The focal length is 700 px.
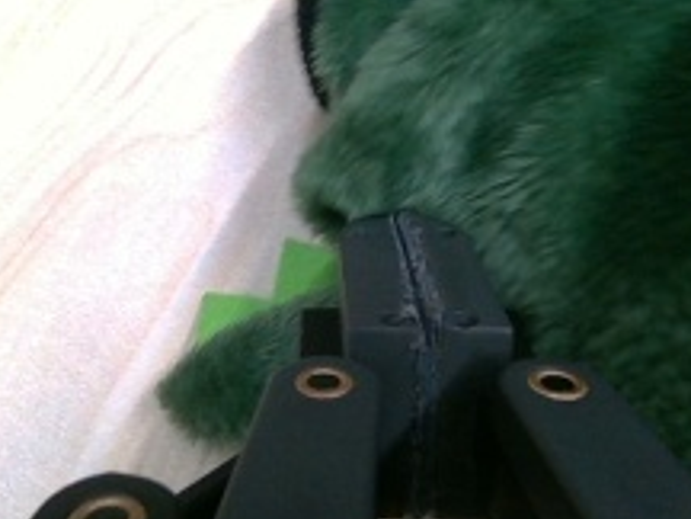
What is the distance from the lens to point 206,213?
0.137 metres

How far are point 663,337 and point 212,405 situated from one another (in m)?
0.061

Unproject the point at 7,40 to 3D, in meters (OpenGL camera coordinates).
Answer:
(-0.073, 0.048, -0.147)

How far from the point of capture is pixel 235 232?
0.136 m

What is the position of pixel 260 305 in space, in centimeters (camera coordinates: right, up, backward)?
(-1.6, -0.9, -13.1)

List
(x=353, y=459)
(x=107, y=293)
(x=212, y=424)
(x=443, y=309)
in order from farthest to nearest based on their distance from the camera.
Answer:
(x=107, y=293), (x=212, y=424), (x=443, y=309), (x=353, y=459)

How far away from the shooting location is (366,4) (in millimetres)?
127

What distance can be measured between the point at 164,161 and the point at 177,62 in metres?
0.025

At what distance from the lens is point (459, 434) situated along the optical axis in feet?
0.267

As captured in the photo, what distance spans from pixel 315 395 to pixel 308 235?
6.9cm

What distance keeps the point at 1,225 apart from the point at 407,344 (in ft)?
0.299

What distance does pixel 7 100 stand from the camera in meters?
0.142

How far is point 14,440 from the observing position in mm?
118

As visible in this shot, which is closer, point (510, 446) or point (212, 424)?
point (510, 446)

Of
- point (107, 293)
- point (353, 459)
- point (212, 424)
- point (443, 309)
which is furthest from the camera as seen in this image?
point (107, 293)

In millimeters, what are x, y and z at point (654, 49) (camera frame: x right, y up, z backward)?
(48, 32, -106)

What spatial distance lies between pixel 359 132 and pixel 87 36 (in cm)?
8.3

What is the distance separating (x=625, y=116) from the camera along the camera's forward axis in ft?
0.348

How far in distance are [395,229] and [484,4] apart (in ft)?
0.145

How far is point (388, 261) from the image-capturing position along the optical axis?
91 millimetres

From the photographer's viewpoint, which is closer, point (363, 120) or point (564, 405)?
point (564, 405)

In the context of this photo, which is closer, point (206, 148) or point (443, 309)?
point (443, 309)

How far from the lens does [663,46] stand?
10.6 centimetres
